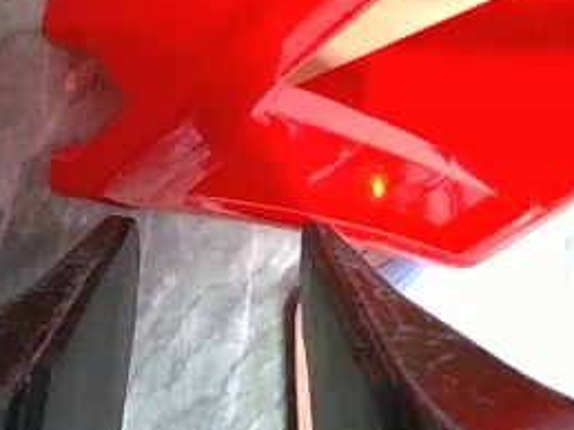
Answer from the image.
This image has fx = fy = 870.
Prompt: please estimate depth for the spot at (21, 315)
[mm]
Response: Around 100 mm.

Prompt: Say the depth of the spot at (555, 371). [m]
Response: 0.323 m or so.

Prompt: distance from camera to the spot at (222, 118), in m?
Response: It's 0.113 m away.

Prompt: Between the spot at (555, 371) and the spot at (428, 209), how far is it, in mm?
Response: About 172 mm.

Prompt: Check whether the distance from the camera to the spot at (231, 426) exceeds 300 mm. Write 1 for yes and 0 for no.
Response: 0

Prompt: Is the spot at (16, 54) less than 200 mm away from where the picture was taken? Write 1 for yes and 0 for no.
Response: 1

